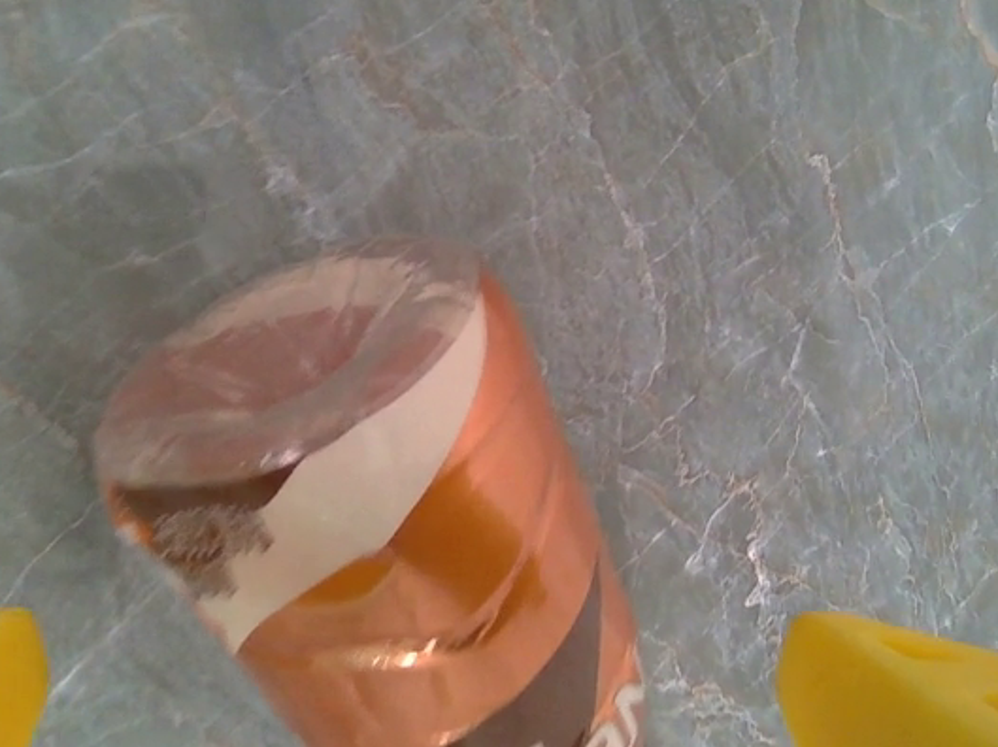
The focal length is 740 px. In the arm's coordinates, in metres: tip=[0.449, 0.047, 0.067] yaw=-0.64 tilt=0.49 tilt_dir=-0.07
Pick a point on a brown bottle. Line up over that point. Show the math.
Brown bottle: at (374, 542)
Spot straight below the gripper: (409, 646)
Offset right in the image ≈ -0.008 m
Offset up in the image ≈ 0.020 m
Image right, in the arm's axes = (cos(yaw), sin(yaw)) = (cos(-0.64), sin(-0.64)) = (0.802, -0.597)
Image up, in the arm's axes = (-sin(yaw), cos(yaw)) = (0.597, 0.802)
Move = offset right × image right + offset up × image up = -0.008 × (0.802, -0.597) + 0.020 × (0.597, 0.802) = (0.006, 0.021) m
New position = tip + move = (0.449, 0.047) + (0.006, 0.021) = (0.455, 0.068) m
Length of the move = √(0.006² + 0.021²) = 0.022 m
Already lined up (within 0.02 m)? 0.022 ≥ 0.02, so no
